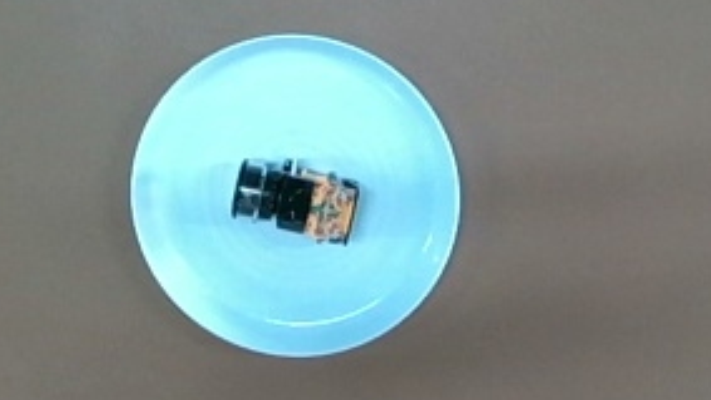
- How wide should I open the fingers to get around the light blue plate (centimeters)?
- approximately 18.5 cm
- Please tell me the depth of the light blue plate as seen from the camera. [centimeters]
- approximately 55.2 cm
